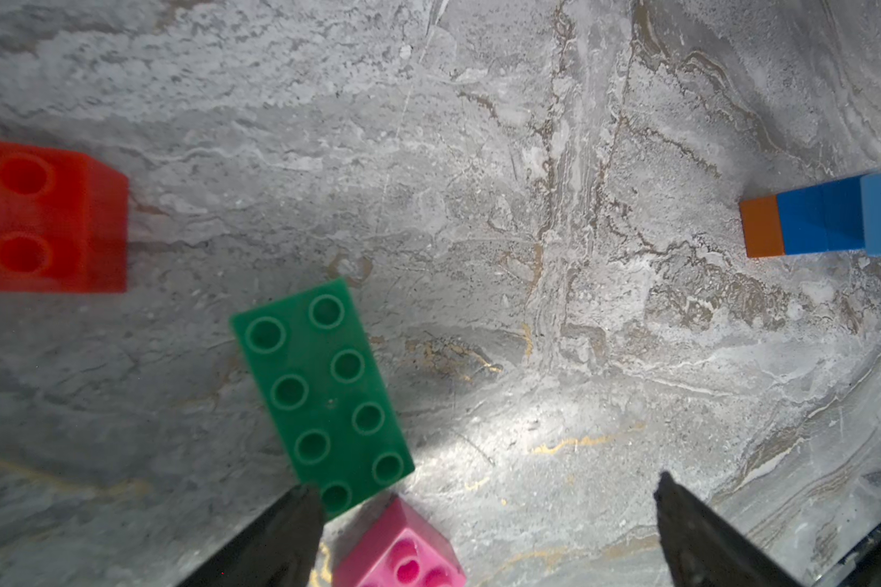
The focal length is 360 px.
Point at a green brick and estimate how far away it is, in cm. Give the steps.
Location: (303, 341)
Endpoints: (286, 298), (365, 499)
Apparent size = √((365 - 286)² + (499 - 298)²) = 216 px
Physical size ≈ 6.1 cm
Depth = focal length × physical size / apparent size = 360 × 6.1 / 216 = 10.2 cm
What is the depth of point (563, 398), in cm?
16.2
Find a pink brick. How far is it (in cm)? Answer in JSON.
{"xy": [399, 580], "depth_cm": 11.4}
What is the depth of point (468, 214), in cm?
14.3
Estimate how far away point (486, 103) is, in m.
0.14
